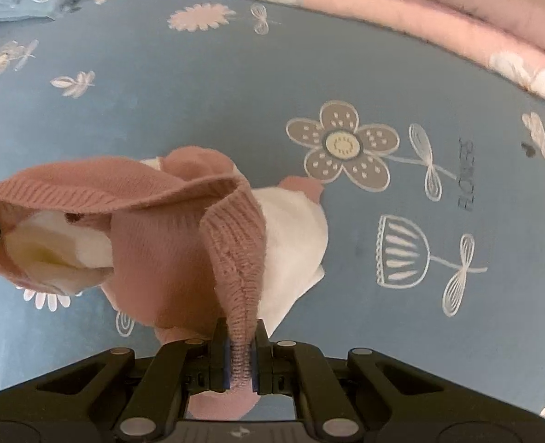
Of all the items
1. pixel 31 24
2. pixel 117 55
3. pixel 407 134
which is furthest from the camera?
pixel 31 24

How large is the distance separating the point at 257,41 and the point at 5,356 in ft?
2.379

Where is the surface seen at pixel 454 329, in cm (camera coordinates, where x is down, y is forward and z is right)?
(13.9, 40.1, 24.9)

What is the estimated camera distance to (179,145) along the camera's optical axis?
515 mm

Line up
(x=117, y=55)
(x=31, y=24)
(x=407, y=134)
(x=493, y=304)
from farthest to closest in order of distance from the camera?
(x=31, y=24) > (x=117, y=55) > (x=407, y=134) > (x=493, y=304)

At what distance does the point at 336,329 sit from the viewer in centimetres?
40.4

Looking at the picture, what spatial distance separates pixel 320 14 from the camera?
0.686 meters

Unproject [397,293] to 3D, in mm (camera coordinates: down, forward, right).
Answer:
(91, 422, 165)

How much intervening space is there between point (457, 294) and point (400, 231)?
0.121 metres

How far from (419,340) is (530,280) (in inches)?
9.30

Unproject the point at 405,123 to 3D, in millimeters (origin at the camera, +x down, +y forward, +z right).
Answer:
(-169, 543, 229)

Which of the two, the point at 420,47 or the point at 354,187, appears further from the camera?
the point at 420,47

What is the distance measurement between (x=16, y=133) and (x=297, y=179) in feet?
1.855

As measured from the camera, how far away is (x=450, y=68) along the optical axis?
62.2 cm

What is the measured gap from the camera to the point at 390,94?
1.878 feet

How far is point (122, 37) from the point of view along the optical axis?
655mm

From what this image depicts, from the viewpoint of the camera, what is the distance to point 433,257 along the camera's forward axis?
0.442 m

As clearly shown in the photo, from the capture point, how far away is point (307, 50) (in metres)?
0.621

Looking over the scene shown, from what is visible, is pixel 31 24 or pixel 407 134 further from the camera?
pixel 31 24

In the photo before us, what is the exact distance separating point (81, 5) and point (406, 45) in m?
0.893

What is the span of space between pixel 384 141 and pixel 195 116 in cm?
31.0

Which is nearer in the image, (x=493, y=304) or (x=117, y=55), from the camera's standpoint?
(x=493, y=304)

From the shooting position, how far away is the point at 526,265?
1.438ft
